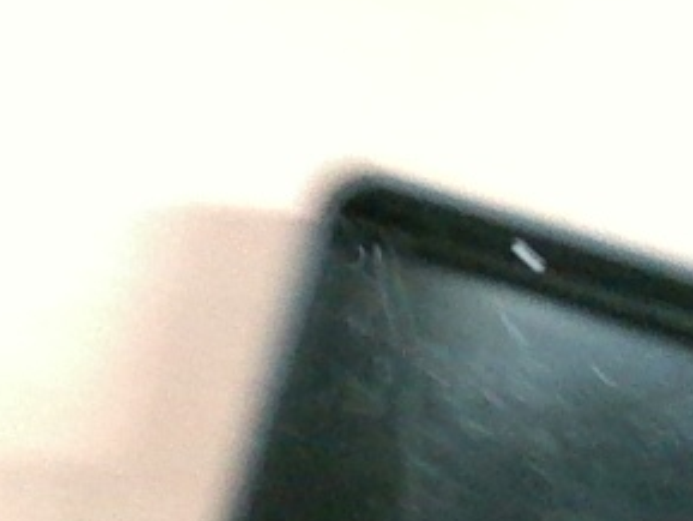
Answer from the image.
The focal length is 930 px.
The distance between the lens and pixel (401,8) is 0.332 meters.
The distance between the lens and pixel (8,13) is 0.325 meters.
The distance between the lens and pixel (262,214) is 0.331 meters.
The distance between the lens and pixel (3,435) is 0.328 meters.
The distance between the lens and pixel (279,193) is 0.331 meters.
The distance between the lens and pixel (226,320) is 0.331 meters.
